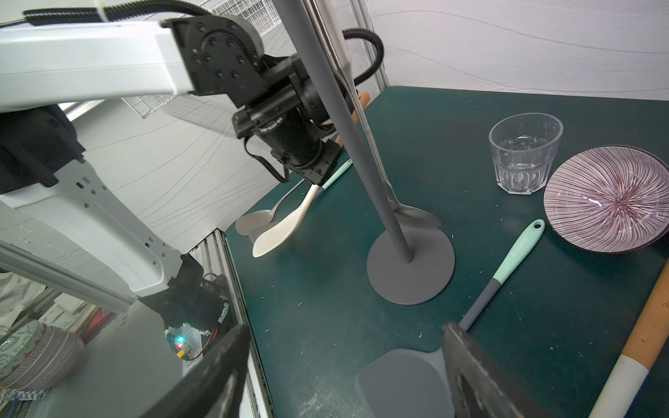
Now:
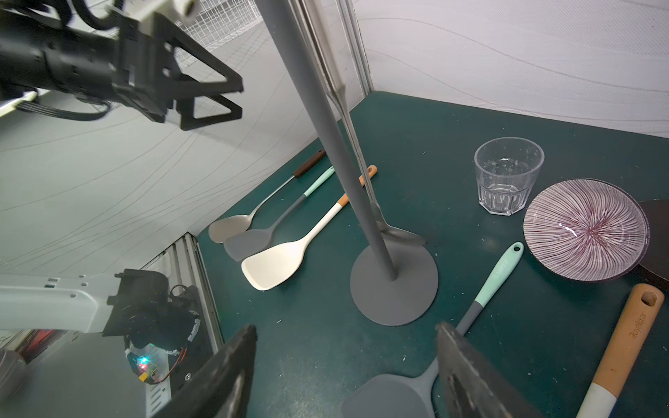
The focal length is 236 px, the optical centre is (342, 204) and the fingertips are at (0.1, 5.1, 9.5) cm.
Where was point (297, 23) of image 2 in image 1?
[303, 6]
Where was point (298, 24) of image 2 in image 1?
[304, 6]
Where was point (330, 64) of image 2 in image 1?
[335, 42]
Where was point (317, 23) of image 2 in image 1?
[323, 10]
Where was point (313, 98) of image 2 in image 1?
[321, 76]
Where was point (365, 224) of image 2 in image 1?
[380, 207]
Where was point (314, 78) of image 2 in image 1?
[319, 54]
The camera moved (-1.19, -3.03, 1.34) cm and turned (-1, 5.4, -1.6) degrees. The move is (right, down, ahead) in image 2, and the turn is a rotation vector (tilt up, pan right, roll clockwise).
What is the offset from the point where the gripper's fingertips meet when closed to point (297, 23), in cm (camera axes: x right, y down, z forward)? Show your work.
In image 1: (303, 6)
Lens distortion: small, but non-square pixels can throw off triangulation
Estimated depth ≈ 15.2 cm
Right of the camera ≈ -3.0 cm
Down from the camera ≈ -10.9 cm
Offset = (right, down, depth) - fingertips = (-3.0, -10.9, 15.2) - (0.1, 5.1, 9.5) = (-3.1, -16.0, 5.7) cm
Would the fingertips close on that exact spot? no
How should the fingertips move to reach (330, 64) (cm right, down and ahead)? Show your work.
In image 1: (335, 42)
Lens distortion: small, but non-square pixels can throw off triangulation
Estimated depth ≈ 19.0 cm
Right of the camera ≈ -1.0 cm
Down from the camera ≈ -10.5 cm
Offset = (right, down, depth) - fingertips = (-1.0, -10.5, 19.0) - (0.1, 5.1, 9.5) = (-1.1, -15.6, 9.5) cm
Would the fingertips close on that exact spot? no
